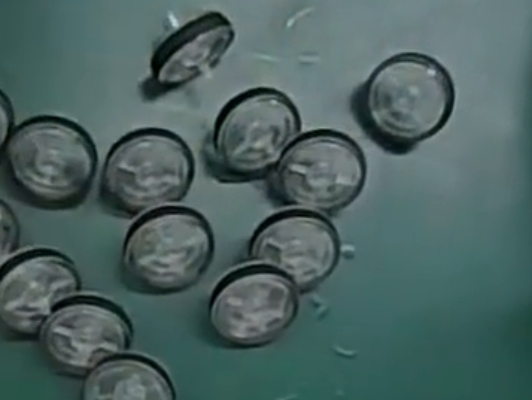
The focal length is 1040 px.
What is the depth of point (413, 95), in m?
0.30
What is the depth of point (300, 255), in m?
0.29
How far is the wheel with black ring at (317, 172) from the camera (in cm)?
29.6
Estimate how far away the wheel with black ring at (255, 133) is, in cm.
30.1
